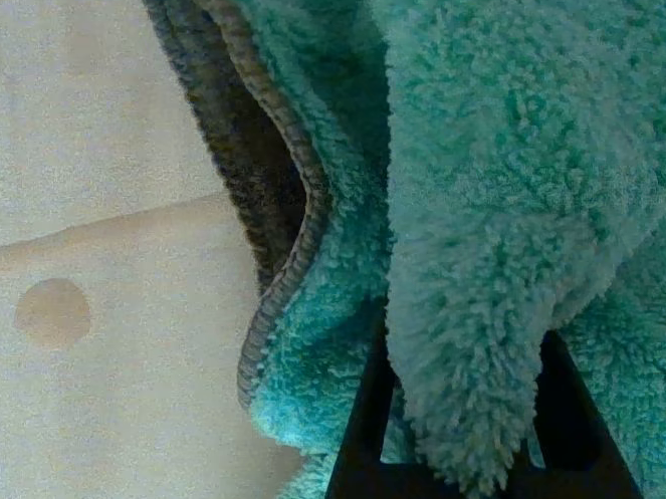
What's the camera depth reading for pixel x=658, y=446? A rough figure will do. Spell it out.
twelve centimetres
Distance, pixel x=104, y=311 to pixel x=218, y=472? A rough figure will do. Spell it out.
four centimetres
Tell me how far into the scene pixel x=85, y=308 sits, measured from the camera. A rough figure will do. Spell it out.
fourteen centimetres
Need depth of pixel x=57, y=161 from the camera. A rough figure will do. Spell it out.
fourteen centimetres
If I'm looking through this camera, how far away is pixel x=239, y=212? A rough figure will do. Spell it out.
thirteen centimetres
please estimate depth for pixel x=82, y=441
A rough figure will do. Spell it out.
fourteen centimetres
